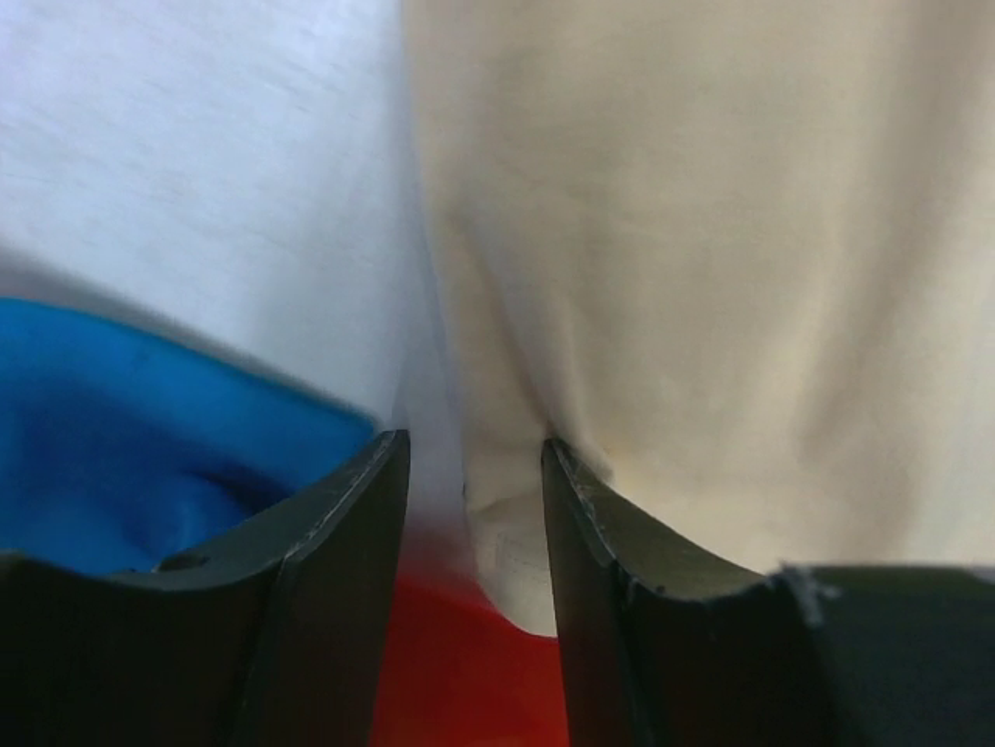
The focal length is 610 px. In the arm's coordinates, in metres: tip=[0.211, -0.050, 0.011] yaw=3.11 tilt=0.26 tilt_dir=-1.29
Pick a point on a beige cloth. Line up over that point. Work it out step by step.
Beige cloth: at (712, 210)
Going straight down, the gripper lands at: (473, 450)
Offset right in the image ~ 0.045 m
Offset up in the image ~ 0.061 m
Image right, in the arm's axes = (cos(yaw), sin(yaw)) = (cos(3.11), sin(3.11)) = (-1.000, 0.032)
Image up, in the arm's axes = (-sin(yaw), cos(yaw)) = (-0.032, -1.000)
Move = offset right * image right + offset up * image up = 0.045 * (-1.000, 0.032) + 0.061 * (-0.032, -1.000) = (-0.047, -0.060) m
Target = tip + move = (0.211, -0.050) + (-0.047, -0.060) = (0.164, -0.110) m
Length of the move = sqrt((-0.047)**2 + (-0.060)**2) = 0.076 m
Lined up before moving (within 0.02 m)? 0.076 >= 0.02, so no
